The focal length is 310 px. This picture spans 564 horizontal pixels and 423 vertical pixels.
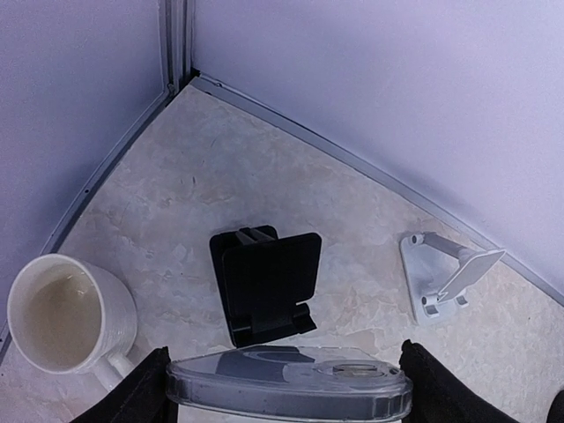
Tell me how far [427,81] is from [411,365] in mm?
288

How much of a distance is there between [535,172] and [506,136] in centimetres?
6.9

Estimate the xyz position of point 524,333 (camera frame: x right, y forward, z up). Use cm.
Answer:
(38.2, 36.1, -19.2)

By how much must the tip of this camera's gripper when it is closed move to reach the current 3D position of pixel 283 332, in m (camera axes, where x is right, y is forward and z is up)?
(-0.001, 0.161, -0.053)

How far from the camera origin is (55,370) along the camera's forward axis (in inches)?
6.39

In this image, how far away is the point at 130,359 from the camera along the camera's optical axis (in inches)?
9.79

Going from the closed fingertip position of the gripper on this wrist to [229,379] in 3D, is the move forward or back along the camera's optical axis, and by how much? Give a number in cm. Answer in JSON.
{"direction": "back", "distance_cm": 2.3}

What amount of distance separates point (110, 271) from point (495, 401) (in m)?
0.518

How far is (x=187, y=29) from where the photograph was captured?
33.0 centimetres

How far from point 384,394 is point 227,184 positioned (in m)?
0.296

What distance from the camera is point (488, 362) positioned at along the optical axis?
1.082 ft

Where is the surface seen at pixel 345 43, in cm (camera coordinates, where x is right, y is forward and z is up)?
(6.4, 28.5, 17.3)

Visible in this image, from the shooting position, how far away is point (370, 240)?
13.96 inches

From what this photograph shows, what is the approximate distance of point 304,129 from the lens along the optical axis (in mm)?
409

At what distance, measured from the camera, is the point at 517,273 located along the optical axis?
0.398 m

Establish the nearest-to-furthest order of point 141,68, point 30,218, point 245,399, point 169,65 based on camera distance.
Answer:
point 245,399 → point 30,218 → point 141,68 → point 169,65

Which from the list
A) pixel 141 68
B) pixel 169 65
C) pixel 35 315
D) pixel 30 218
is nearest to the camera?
pixel 35 315

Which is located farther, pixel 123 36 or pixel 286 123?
pixel 286 123

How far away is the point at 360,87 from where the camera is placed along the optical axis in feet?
1.058

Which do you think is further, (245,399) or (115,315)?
(115,315)

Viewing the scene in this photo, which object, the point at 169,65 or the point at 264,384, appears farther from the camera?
the point at 169,65

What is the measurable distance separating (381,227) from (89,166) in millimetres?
363

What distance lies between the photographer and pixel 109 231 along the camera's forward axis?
28.9 cm

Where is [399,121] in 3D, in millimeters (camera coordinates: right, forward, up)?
(136, 335, 106)

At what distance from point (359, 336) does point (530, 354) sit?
0.333 meters

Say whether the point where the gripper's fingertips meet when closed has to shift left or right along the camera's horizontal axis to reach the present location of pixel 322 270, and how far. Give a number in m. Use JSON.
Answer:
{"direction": "right", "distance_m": 0.040}

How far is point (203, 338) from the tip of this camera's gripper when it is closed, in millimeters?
207
